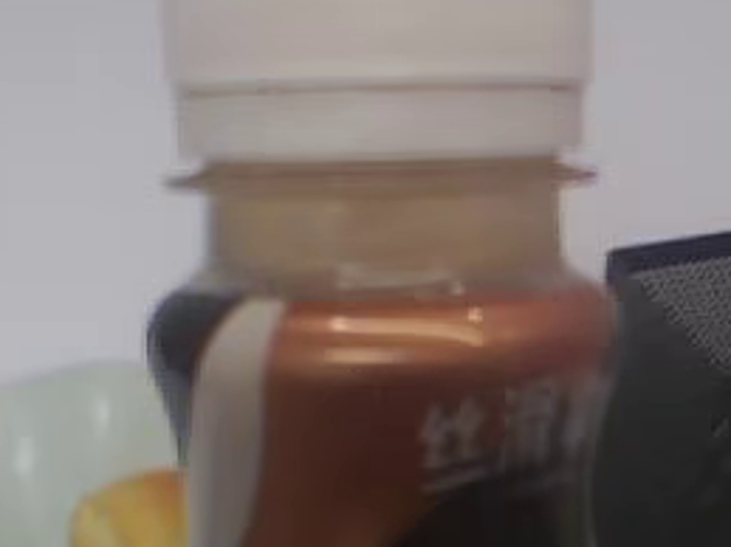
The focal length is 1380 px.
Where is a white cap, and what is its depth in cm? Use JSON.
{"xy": [348, 23], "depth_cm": 8.6}
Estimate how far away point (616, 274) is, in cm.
39.5
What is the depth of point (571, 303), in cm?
9.5
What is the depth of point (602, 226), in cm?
63.9
